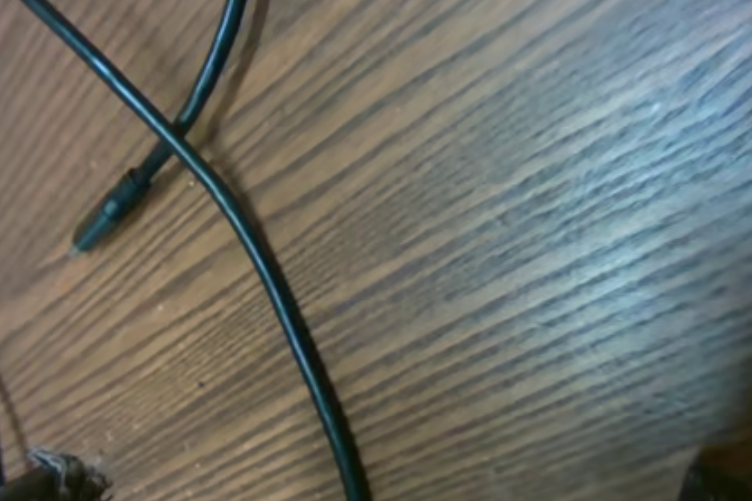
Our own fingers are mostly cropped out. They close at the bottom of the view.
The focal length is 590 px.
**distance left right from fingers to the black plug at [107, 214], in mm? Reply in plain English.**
To line the gripper up with the black plug at [107, 214], it needs to move 86 millimetres left.

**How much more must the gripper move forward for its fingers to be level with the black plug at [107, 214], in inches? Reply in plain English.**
Measured along the approach axis, the fingertips are short of the black plug at [107, 214] by 4 inches.

